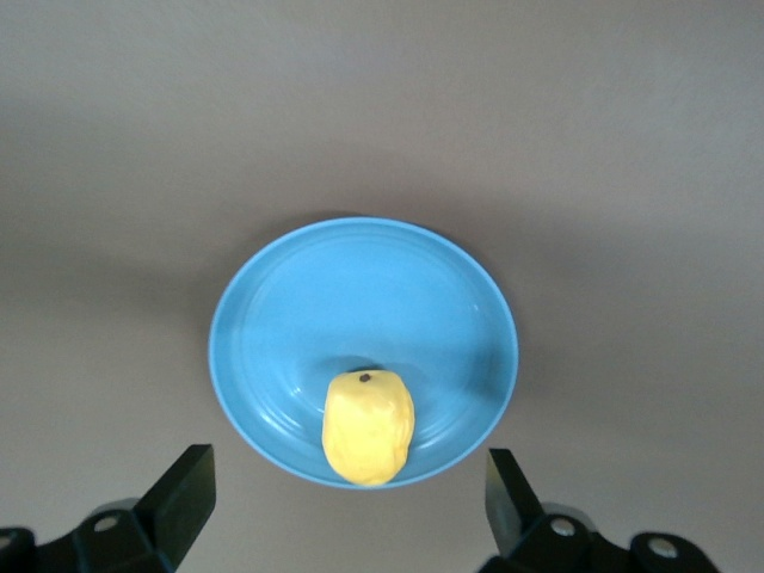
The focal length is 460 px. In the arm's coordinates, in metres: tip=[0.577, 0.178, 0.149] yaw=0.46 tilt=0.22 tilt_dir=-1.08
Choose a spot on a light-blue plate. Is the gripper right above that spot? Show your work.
Light-blue plate: pixel (353, 293)
Where the gripper would land: (364, 305)
Offset right in the picture ≈ -0.007 m
Offset up in the picture ≈ 0.009 m
Picture right, in the arm's axes = (cos(yaw), sin(yaw)) = (cos(0.46), sin(0.46)) = (0.896, 0.444)
Picture up, in the arm's axes = (-sin(yaw), cos(yaw)) = (-0.444, 0.896)
Move = offset right · picture right + offset up · picture up = -0.007 · (0.896, 0.444) + 0.009 · (-0.444, 0.896) = (-0.010, 0.005) m
Target = tip + move = (0.577, 0.178) + (-0.010, 0.005) = (0.567, 0.183) m
Distance to move = √((-0.010)² + 0.005²) = 0.011 m
Lined up (within 0.02 m)? 0.011 < 0.02, so yes
